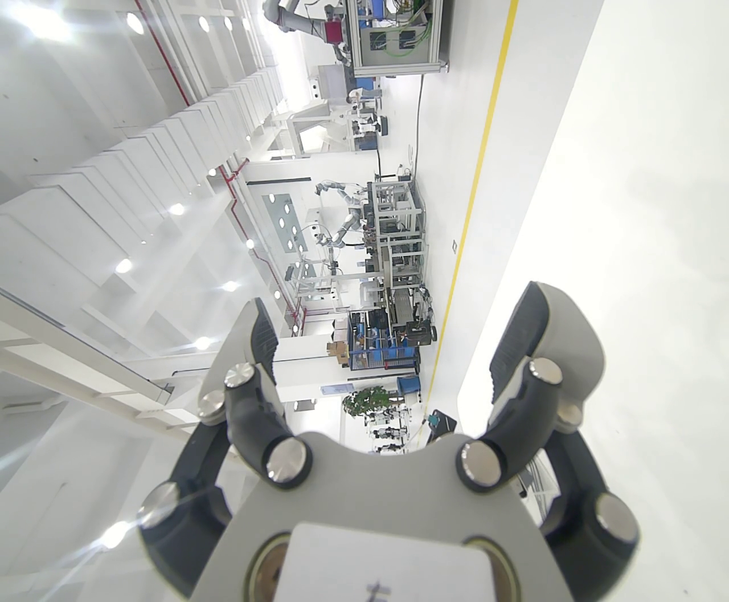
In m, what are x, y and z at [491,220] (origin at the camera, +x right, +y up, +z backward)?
(0.819, 0.470, -1.970)

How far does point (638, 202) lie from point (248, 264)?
6.260 m

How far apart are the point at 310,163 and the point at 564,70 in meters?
5.011

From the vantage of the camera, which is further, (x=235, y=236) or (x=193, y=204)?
(x=235, y=236)

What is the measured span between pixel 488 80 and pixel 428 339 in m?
3.423

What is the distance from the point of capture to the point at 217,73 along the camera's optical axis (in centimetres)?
438.1

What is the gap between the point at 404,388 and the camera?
220.53 inches

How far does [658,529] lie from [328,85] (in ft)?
17.954

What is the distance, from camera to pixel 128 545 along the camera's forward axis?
3599 millimetres

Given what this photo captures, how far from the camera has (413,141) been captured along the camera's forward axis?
386.3 centimetres

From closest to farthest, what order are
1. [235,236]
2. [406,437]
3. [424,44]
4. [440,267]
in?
[424,44]
[440,267]
[235,236]
[406,437]

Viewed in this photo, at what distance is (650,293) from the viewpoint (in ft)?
0.682

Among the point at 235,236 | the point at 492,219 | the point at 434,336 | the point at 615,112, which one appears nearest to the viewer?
the point at 615,112

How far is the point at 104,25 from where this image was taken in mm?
2945

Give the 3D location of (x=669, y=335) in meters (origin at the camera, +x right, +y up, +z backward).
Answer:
(0.220, -0.042, -0.197)

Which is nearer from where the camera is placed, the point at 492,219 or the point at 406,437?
the point at 492,219

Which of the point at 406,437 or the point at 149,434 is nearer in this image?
the point at 149,434

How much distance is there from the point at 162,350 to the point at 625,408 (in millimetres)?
5628

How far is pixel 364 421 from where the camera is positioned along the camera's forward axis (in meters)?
6.514

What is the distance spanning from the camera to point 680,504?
0.642ft

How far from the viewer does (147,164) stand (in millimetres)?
2976

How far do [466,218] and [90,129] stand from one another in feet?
14.292

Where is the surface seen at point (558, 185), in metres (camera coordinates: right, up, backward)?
(0.202, 0.112, -0.298)
